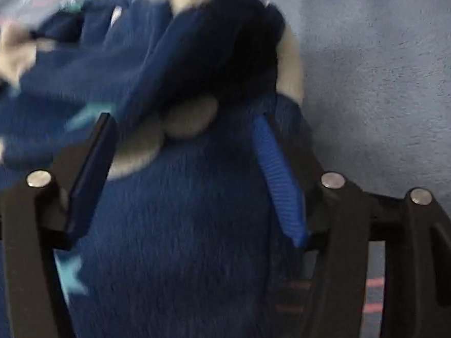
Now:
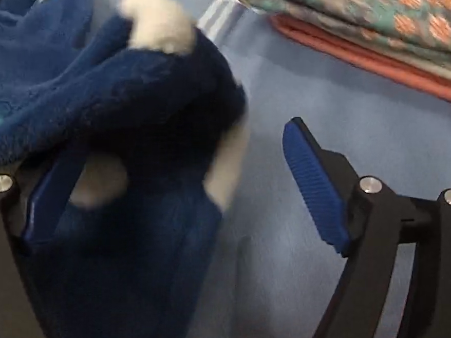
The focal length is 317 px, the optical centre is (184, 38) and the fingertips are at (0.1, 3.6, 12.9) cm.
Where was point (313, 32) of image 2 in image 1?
out of view
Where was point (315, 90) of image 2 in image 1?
out of view
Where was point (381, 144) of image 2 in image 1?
[427, 17]
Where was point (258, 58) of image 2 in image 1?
out of view
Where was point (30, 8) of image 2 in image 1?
[106, 33]
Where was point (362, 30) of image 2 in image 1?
out of view
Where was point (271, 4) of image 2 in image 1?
out of view
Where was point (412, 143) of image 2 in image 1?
out of view
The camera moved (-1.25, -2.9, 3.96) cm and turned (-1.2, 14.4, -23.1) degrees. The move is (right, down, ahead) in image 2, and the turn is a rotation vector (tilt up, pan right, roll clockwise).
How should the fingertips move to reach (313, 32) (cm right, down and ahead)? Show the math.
In image 1: out of view, so can't triangulate
Estimated depth ≈ 23.0 cm
Right of the camera ≈ 9.9 cm
Down from the camera ≈ -0.5 cm
From the fingertips = (right, down, depth) − fingertips = (9.9, -0.5, 23.0) − (0.1, 3.6, 12.9) = (9.8, -4.1, 10.1) cm
Is that point where the fingertips would close? no
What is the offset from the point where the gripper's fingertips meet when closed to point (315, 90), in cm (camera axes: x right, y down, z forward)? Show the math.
In image 1: out of view, so can't triangulate
Estimated depth ≈ 20.2 cm
Right of the camera ≈ 8.9 cm
Down from the camera ≈ 3.5 cm
From the fingertips = (right, down, depth) − fingertips = (8.9, 3.5, 20.2) − (0.1, 3.6, 12.9) = (8.8, -0.1, 7.3) cm
Is that point where the fingertips would close? no
